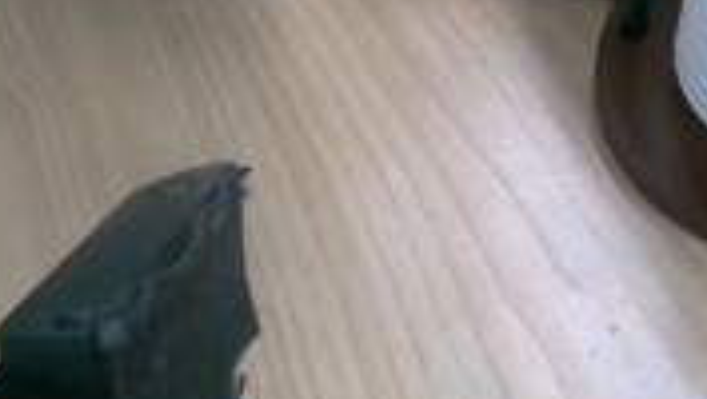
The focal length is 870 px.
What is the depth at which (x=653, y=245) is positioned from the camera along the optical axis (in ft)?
0.710

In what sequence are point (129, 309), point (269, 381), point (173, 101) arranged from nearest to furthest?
point (129, 309) < point (269, 381) < point (173, 101)

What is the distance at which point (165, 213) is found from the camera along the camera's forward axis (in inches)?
3.51

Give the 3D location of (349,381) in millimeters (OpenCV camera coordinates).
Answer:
(0, 44, 214)

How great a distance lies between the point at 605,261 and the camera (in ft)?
0.711

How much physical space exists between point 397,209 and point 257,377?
5.6cm

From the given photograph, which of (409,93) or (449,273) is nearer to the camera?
(449,273)

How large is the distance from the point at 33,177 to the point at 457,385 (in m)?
0.138

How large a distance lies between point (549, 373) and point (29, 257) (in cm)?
14.3

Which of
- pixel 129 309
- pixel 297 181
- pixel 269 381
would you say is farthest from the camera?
pixel 297 181

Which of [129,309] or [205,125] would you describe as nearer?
[129,309]

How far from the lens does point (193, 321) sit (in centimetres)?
8.4

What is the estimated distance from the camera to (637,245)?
8.55 inches

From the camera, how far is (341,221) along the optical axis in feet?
0.778

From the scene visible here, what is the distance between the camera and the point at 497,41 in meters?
0.259

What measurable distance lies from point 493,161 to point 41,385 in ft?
0.593

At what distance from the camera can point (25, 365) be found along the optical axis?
0.229ft

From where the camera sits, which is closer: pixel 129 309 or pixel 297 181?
pixel 129 309

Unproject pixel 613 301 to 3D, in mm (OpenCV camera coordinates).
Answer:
(65, 25, 211)

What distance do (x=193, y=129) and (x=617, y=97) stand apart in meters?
0.122

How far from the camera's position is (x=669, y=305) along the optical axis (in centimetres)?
20.8

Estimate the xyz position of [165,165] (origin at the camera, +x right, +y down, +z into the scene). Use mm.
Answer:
(-52, -10, 257)
